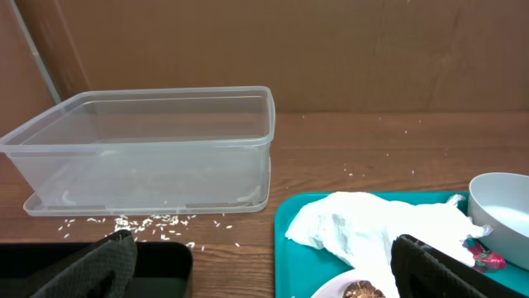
In the plane perpendicular to the gripper's axis, the tool must move to align with the big teal serving tray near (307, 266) by 4.3 centimetres right and 15.1 centimetres down.
Of the white shallow bowl near (498, 199) and the white napkin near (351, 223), the one the claw is nearest to is the white napkin.
Depth-wise, along the approach, the big teal serving tray lies in front of the fingers by 11.9 centimetres.
